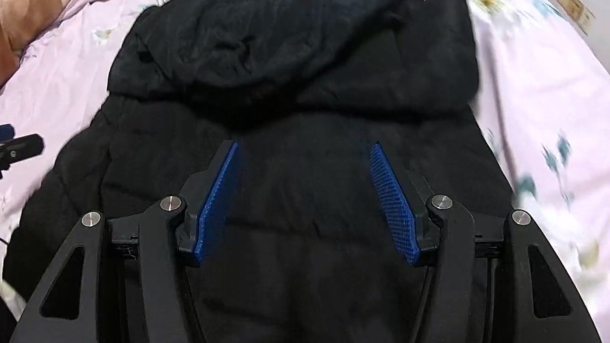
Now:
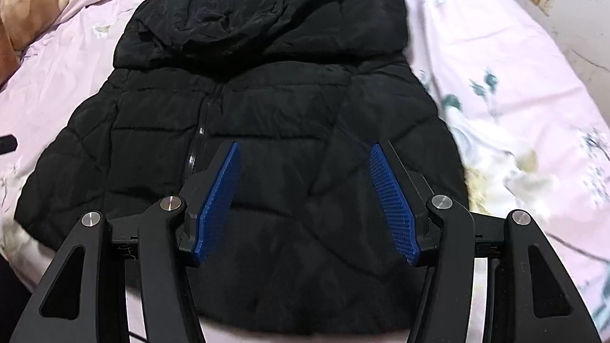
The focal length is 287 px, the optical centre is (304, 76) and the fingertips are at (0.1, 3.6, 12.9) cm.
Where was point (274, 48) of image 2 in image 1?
[311, 97]
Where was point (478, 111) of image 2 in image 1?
[550, 192]
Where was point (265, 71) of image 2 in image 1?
[297, 128]
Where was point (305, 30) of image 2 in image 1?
[351, 74]
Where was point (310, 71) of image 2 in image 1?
[357, 133]
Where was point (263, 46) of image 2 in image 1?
[296, 92]
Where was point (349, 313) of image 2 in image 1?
out of view
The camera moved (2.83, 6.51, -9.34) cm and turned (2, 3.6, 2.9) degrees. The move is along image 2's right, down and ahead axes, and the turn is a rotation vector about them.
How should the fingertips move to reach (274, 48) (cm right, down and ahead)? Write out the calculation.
Same point in image 1: (311, 97)
Lens distortion: small
With the camera's turn undone = (311, 97) rotated by (-2, -3.6, -2.9) degrees = (294, 107)
Shift in y = 107 - 48 = 59 px
Pixels from centre = 107 - 76 = 31 px
Depth = (focal length * move down - pixels from centre * move ahead) / shift = (287 * 6.51 - 31 * (-9.34)) / 59 = (1868.37 - (-289.54)) / 59 = 2157.91 / 59 = 36.6 cm
Right of the camera = (x - centre x) * depth / focal length = (274 - 304) * 36.6 / 287 = -3.8 cm
Down from the camera = (y - centre y) * depth / focal length = (48 - 76) * 36.6 / 287 = -3.6 cm
Offset = (right, down, depth) - fingertips = (-3.8, -3.6, 36.6) - (0.1, 3.6, 12.9) = (-3.9, -7.2, 23.7) cm
Between the fingers? no
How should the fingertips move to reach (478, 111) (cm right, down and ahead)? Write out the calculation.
Same point in image 1: (550, 192)
Lens distortion: too large to triangulate
Depth by eye ~ 28.0 cm
Right of the camera ~ 19.8 cm
Down from the camera ~ 4.0 cm
Offset = (right, down, depth) - fingertips = (19.8, 4.0, 28.0) - (0.1, 3.6, 12.9) = (19.7, 0.4, 15.1) cm
Between the fingers? no
